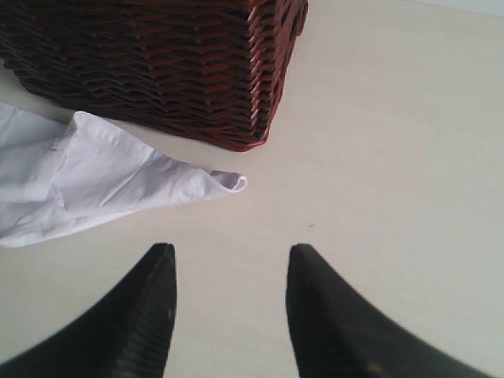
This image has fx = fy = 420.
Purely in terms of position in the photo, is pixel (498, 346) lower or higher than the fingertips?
In the photo, pixel (498, 346) appears lower than the fingertips.
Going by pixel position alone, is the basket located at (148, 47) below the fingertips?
No.
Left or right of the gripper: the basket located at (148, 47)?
Left, that's it.
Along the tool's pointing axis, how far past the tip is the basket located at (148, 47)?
I'd say 8.7 inches.
